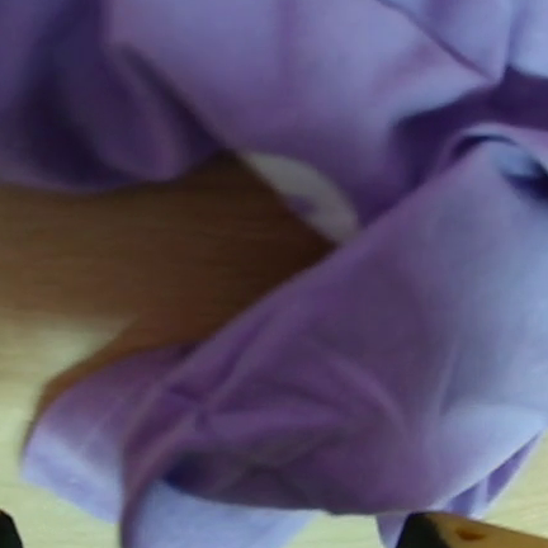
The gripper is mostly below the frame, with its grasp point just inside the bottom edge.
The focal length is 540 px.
lateral gap from the jaws to the crumpled lavender-purple cloth shirt at (346, 367) - Right: 0.02 m
Image-frame vertical shift to point the jaws at the crumpled lavender-purple cloth shirt at (346, 367) - Up
